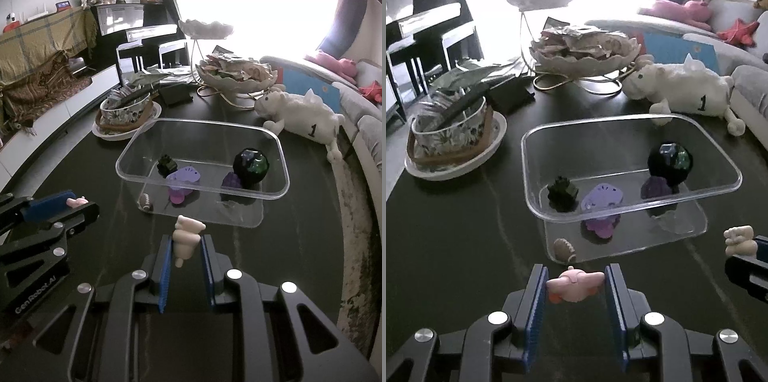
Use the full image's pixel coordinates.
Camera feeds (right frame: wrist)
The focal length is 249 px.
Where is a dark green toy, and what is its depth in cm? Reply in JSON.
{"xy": [562, 190], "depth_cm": 31.6}
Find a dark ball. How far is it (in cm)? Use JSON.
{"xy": [670, 161], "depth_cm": 30.6}
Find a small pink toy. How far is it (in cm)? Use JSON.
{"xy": [574, 284], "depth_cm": 11.6}
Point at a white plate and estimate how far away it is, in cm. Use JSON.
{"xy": [463, 168], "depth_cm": 36.0}
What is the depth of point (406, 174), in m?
0.387
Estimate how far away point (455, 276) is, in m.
0.264
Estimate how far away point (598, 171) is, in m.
0.365
